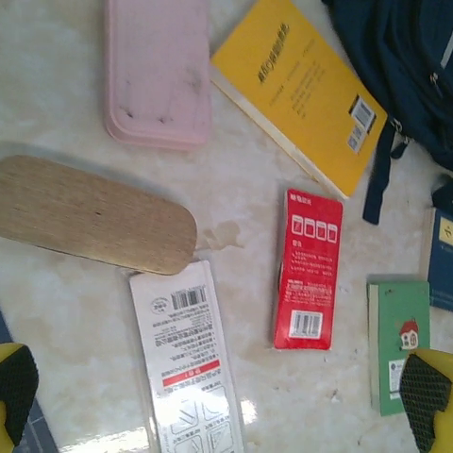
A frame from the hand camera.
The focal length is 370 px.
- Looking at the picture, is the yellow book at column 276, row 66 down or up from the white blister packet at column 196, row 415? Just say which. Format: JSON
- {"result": "up"}
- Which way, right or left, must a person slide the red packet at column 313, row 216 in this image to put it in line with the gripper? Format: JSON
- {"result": "left"}
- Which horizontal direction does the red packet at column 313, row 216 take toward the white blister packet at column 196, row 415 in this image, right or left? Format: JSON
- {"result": "left"}
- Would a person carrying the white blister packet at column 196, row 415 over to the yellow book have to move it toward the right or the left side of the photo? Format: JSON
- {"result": "right"}
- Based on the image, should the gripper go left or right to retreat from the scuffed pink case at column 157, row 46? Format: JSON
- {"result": "right"}
